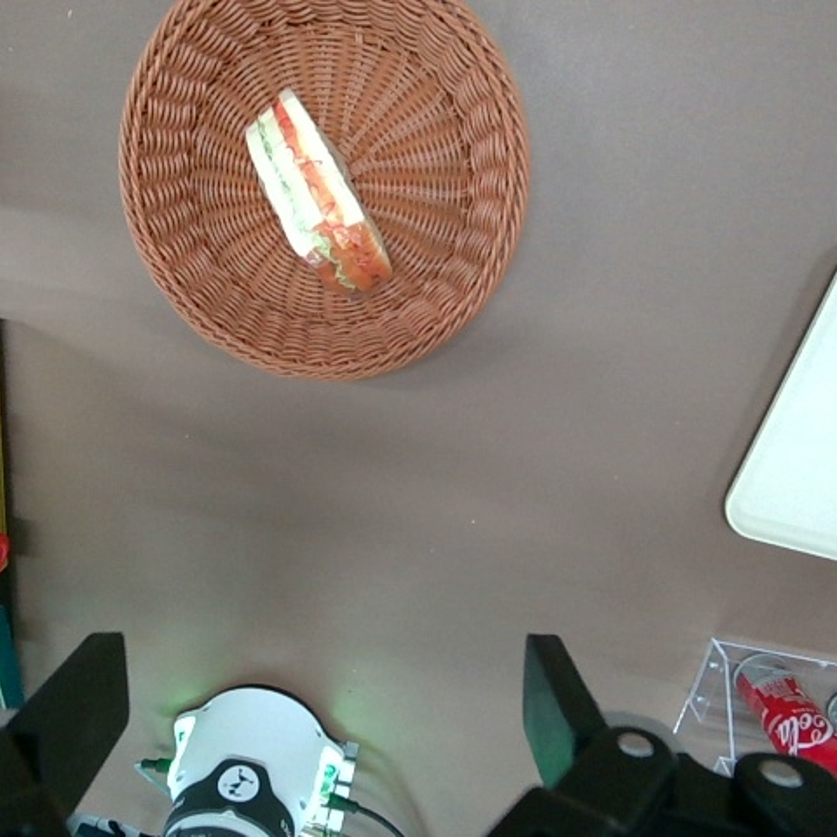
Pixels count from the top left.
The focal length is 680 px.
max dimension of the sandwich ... 0.15 m
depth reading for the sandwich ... 0.42 m
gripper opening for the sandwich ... 0.05 m
